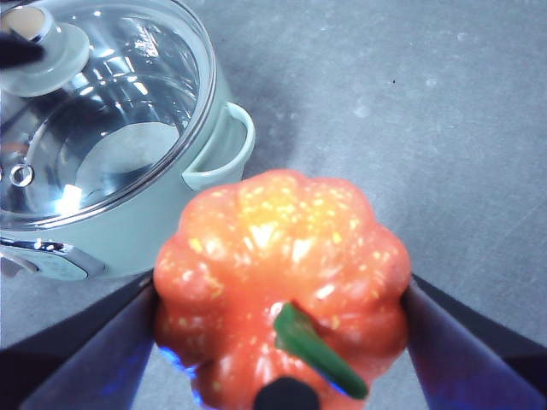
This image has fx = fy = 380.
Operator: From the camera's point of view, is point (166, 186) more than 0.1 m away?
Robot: Yes
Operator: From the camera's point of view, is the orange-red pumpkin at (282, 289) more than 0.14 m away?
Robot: No
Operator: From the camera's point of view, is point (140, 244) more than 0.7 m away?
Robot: No
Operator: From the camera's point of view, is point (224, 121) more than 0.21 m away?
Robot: Yes
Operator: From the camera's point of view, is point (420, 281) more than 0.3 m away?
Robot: No
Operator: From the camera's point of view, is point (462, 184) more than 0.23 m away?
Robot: Yes
